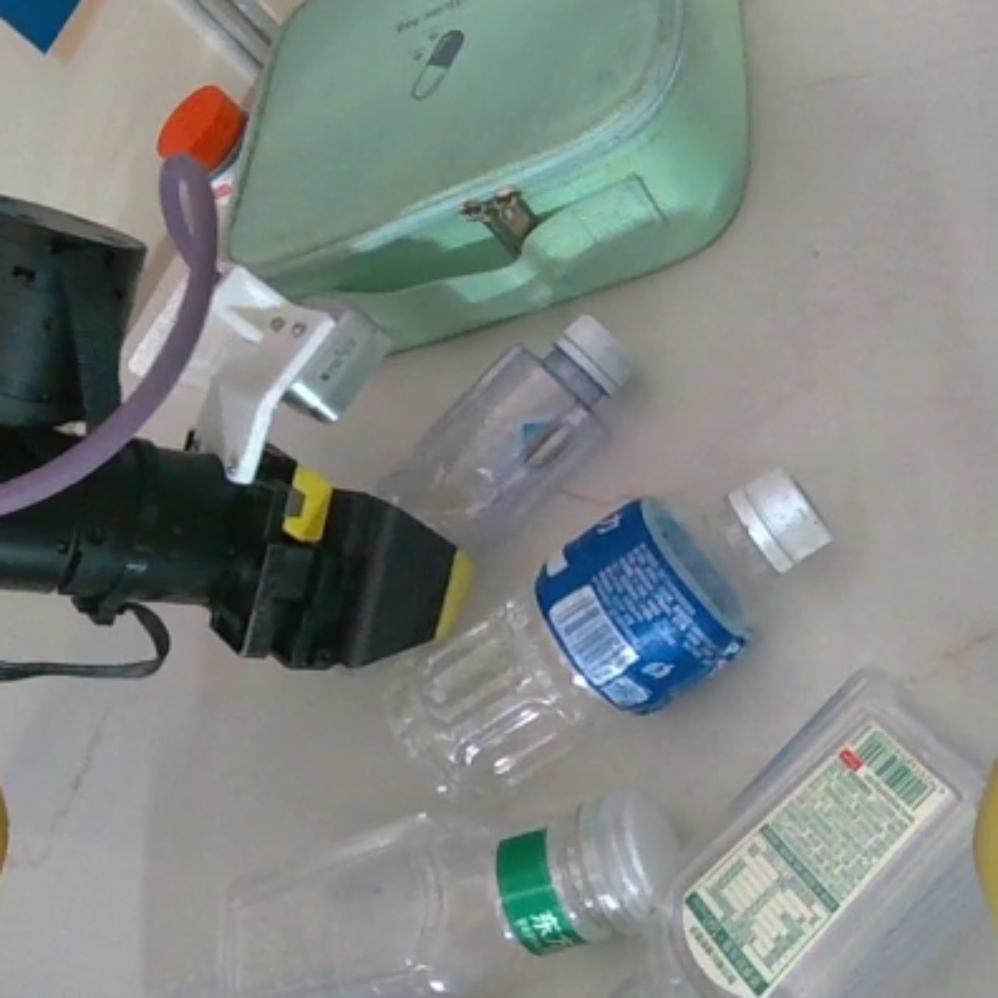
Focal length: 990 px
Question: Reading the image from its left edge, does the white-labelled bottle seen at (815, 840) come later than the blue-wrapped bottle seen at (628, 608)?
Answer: Yes.

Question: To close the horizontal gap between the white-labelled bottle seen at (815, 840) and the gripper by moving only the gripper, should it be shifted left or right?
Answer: Right.

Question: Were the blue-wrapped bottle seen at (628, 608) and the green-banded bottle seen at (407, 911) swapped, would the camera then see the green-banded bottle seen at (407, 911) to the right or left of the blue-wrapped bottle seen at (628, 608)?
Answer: Right.

